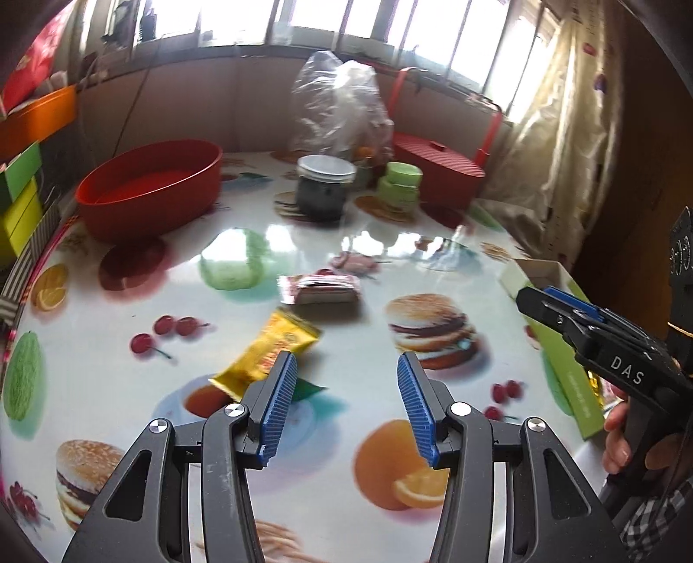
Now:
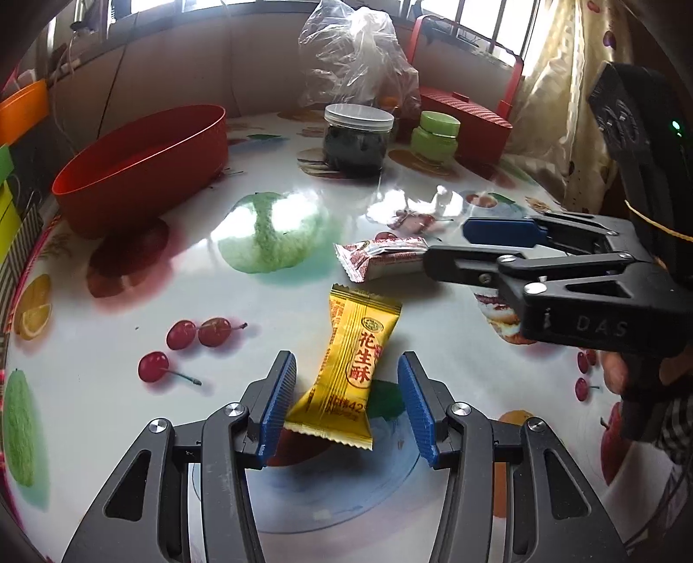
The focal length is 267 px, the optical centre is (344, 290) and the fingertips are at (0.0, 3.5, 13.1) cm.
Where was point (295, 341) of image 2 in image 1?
[239, 339]
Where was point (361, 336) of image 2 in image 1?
[278, 342]
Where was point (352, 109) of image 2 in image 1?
[323, 161]
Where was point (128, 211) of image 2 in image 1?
[136, 228]
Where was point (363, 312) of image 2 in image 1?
[290, 328]
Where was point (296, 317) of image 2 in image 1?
[243, 324]
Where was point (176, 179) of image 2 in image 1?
[176, 209]
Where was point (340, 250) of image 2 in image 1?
[282, 280]
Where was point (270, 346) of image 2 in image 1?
[223, 340]
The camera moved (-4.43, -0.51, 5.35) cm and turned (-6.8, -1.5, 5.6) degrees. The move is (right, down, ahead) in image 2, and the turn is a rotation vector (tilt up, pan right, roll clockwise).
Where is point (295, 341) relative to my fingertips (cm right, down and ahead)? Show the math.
Match in image 1: (239, 339)
Lens distortion: too large to triangulate
Depth: about 13.5 cm
Right of the camera = (x - centre x) * depth / focal length = (295 - 344) * 13.5 / 267 = -2.5 cm
Down from the camera = (y - centre y) * depth / focal length = (341 - 290) * 13.5 / 267 = 2.6 cm
Offset = (right, down, depth) - fingertips = (-2.5, 2.6, 13.5) - (0.0, 3.5, 13.1) = (-2.5, -0.9, 0.4) cm
Is that point where the fingertips would close? maybe
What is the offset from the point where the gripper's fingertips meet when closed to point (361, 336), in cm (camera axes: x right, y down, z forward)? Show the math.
Match in image 1: (278, 342)
Lens distortion: small
Without the rotation = (278, 342) rotated by (6.8, 1.5, -5.6) degrees = (290, 315)
Parallax in x = 290 - 361 = -71 px
Pixels from centre = 290 - 344 = -54 px
Depth = (focal length * move right - pixels from centre * move ahead) / parallax = (267 * (-4.43) - (-54) * 5.35) / (-71) = (-1182.81 - (-288.9)) / (-71) = -893.91 / (-71) = 12.6 cm
Right of the camera = (x - centre x) * depth / focal length = (361 - 344) * 12.6 / 267 = 0.8 cm
Down from the camera = (y - centre y) * depth / focal length = (336 - 290) * 12.6 / 267 = 2.2 cm
Offset = (right, down, depth) - fingertips = (0.8, 2.2, 12.6) - (0.0, 3.5, 13.1) = (0.8, -1.3, -0.5) cm
Is that point where the fingertips would close? maybe
